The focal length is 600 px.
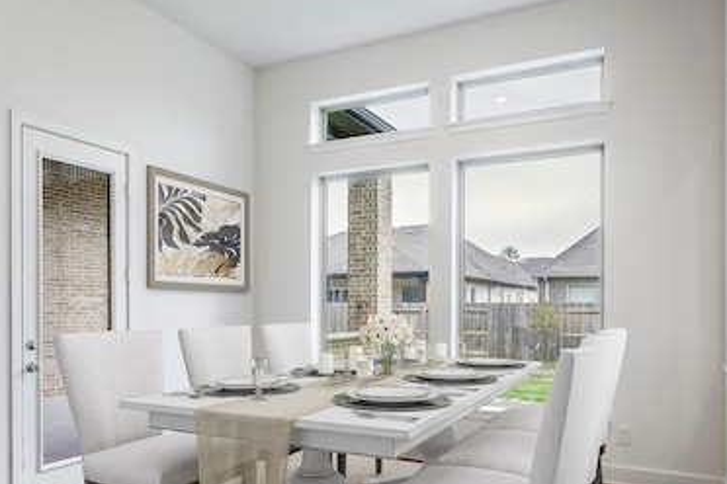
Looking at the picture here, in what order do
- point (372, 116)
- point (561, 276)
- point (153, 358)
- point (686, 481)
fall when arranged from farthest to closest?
1. point (372, 116)
2. point (561, 276)
3. point (686, 481)
4. point (153, 358)

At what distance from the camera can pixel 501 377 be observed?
2576 mm

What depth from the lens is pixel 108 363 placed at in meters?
2.47

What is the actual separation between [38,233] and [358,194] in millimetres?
2351

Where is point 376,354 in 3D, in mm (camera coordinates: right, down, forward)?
(61, 539, 2807)

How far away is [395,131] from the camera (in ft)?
15.2

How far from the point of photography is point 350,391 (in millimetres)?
2174

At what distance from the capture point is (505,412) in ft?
9.71

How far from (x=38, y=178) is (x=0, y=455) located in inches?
58.5

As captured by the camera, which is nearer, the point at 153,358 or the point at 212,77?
the point at 153,358

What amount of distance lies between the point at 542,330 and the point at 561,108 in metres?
1.48

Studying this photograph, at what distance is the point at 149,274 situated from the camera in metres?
3.99

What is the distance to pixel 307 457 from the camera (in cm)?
217

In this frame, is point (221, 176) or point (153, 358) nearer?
point (153, 358)

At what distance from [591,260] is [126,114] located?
3.18 meters

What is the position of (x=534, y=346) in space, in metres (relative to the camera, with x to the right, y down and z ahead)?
(1.20, 0.74, 4.15)

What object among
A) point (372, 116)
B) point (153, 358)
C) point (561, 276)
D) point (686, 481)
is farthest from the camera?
point (372, 116)

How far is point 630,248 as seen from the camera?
3719mm

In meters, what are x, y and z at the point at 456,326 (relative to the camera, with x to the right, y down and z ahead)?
(0.67, 0.63, 4.31)

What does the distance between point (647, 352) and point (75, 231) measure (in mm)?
3507

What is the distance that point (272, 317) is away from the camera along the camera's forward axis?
490 cm

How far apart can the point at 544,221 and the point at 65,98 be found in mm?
3108

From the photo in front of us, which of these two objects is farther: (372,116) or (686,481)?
(372,116)
